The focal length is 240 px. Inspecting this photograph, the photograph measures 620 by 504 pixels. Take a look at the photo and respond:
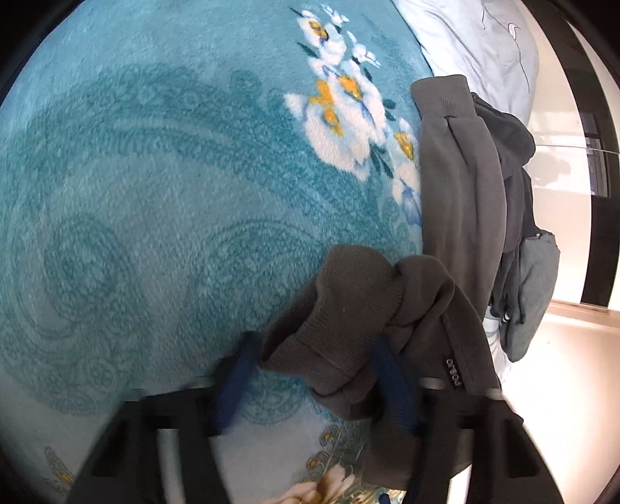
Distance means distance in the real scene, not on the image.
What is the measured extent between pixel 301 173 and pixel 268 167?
0.066ft

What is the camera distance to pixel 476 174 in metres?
0.18

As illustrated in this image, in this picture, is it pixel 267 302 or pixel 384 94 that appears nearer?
pixel 267 302

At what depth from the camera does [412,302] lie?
0.12 metres

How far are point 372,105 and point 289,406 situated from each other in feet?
0.73

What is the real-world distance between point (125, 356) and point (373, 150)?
19.3cm

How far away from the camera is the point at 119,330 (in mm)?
72

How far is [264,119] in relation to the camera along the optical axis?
0.10 metres

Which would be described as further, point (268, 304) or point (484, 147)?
point (484, 147)

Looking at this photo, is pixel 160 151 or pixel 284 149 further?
pixel 284 149

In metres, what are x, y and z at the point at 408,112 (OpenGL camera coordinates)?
(0.093, 0.156, -0.181)

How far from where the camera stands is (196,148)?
86 mm

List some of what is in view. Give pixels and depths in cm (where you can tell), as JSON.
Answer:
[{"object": "blanket", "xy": [155, 194], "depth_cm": 7.9}, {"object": "dark grey garment", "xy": [349, 310], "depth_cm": 11.3}, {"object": "pale quilt", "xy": [484, 43]}]

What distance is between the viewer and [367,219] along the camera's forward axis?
155mm

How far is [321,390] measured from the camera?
120 millimetres

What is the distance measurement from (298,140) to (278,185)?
3.1 cm

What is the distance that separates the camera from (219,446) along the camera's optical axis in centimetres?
10.2

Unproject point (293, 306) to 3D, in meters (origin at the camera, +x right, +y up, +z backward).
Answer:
(-0.009, -0.017, -0.119)
